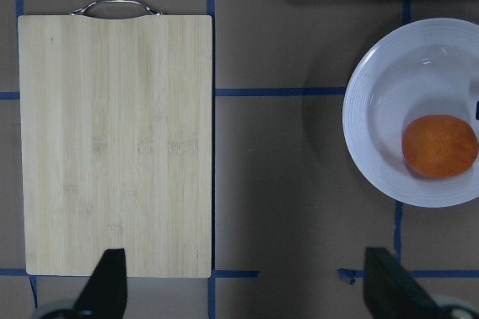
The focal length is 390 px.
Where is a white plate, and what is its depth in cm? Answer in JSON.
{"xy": [420, 72], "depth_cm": 47.9}
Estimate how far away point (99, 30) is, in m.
0.486
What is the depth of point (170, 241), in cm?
50.5
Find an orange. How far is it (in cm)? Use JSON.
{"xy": [440, 146], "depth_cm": 42.7}
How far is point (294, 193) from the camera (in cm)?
50.4
